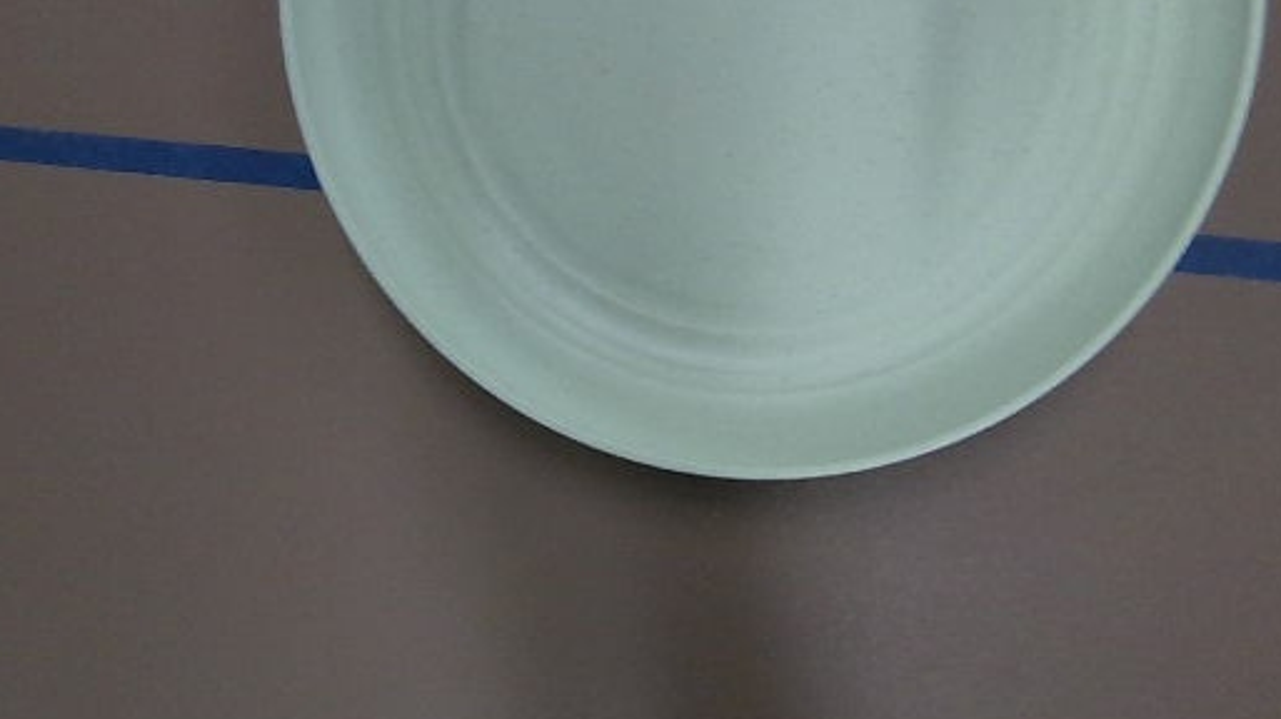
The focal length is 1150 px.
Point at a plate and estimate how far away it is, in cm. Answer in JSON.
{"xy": [770, 58], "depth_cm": 29.7}
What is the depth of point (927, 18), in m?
0.291
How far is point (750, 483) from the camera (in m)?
0.321
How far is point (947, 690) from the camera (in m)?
0.324
